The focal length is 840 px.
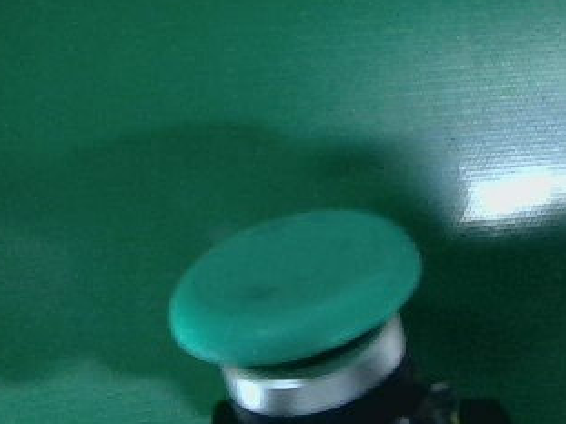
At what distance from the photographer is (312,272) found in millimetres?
147

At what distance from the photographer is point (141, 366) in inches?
6.81

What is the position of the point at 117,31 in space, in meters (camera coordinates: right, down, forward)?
(-0.031, -0.033, 0.155)

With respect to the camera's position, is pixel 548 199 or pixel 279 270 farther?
pixel 548 199

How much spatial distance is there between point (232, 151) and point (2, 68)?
0.045 m

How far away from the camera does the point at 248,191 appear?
0.541ft

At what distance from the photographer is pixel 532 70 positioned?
0.534 ft

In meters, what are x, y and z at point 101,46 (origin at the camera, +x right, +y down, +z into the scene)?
(-0.034, -0.031, 0.155)

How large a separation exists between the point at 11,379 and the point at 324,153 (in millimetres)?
76

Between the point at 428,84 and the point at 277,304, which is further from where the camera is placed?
the point at 428,84

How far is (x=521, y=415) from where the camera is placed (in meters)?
0.183

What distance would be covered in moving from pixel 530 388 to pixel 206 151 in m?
0.086

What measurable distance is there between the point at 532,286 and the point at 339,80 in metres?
0.059

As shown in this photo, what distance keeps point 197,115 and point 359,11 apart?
37 mm

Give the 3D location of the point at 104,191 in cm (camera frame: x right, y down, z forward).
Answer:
(-3.4, -0.4, 16.2)

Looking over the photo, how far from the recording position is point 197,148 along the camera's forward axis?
0.162m

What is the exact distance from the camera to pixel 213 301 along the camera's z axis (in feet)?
0.475

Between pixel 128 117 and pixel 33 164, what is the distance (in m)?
0.020

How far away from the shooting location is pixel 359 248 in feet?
0.499

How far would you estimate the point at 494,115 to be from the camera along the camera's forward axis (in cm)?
16.5

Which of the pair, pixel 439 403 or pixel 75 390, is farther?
pixel 75 390
